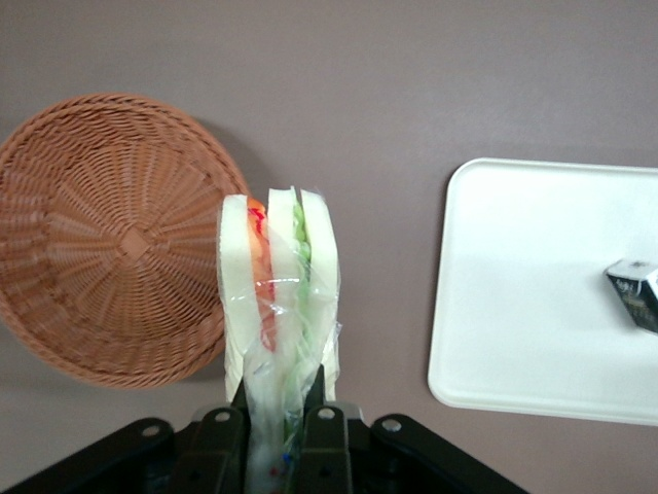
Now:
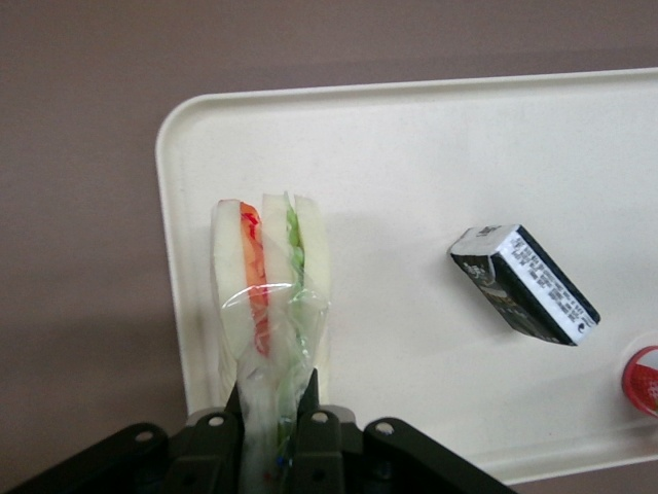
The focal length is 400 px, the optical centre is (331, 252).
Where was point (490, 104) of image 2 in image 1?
[656, 184]
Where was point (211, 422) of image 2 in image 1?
on the gripper
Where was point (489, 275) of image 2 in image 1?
[635, 292]
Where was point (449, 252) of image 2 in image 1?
[605, 272]
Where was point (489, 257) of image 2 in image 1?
[640, 282]
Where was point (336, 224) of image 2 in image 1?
[538, 243]
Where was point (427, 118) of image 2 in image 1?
[610, 188]
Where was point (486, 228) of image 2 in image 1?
[637, 263]
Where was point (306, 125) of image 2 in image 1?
[533, 182]
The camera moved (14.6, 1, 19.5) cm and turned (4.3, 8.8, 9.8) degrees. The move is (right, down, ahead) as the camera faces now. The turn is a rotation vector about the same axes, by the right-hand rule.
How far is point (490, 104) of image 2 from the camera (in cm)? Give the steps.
Match in image 1: (656, 184)
Lens distortion: small
Without the rotation = (656, 184) rotated by (-4.3, -8.8, -9.8) degrees = (550, 176)
Disparity in y = 176 − 104 = 72 px
Pixels from centre = 176 − 252 = -76 px
Depth = (focal length × move down − pixels from centre × move ahead) / disparity = (400 × 1 − (-76) × 19.5) / 72 = (400 − (-1482)) / 72 = 1882 / 72 = 26.1 cm
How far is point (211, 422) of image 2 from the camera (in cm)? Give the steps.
Match in image 1: it moves with the camera, so can't triangulate
Depth ≈ 11.4 cm
